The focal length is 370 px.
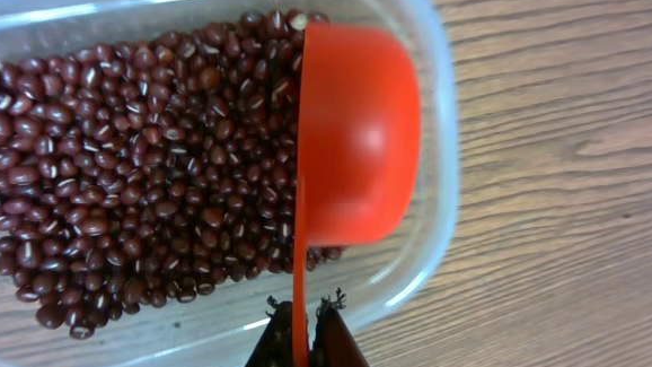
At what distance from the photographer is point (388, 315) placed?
22.1cm

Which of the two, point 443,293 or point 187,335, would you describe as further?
point 443,293

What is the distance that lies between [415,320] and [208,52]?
0.629ft

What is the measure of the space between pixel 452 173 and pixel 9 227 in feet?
0.648

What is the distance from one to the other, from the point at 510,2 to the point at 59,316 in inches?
9.39

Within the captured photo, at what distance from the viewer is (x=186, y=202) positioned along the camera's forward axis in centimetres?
13.4

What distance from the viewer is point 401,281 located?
21.6 cm

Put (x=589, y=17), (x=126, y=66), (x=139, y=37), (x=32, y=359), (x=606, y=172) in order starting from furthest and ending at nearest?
(x=606, y=172)
(x=589, y=17)
(x=32, y=359)
(x=139, y=37)
(x=126, y=66)

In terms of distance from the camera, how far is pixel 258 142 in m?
0.138

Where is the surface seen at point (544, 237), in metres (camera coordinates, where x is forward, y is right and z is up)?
(0.242, 0.143, -0.036)

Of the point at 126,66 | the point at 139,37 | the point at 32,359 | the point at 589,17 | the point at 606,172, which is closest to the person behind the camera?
the point at 126,66

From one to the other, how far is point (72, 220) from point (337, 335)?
0.333 ft

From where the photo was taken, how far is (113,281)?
0.125 m

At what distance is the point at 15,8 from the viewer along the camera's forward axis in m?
0.129

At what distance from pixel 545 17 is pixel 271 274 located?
0.653 feet

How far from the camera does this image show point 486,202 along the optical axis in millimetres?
220

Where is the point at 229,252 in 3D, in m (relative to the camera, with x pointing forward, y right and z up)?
(0.139, -0.037, -0.026)

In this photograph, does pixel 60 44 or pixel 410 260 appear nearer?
pixel 60 44

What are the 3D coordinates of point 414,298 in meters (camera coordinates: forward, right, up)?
(0.223, 0.054, -0.070)

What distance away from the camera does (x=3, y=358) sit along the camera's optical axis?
16.0 cm

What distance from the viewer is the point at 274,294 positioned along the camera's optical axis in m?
0.193

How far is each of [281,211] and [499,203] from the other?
0.482ft

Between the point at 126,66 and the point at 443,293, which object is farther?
the point at 443,293
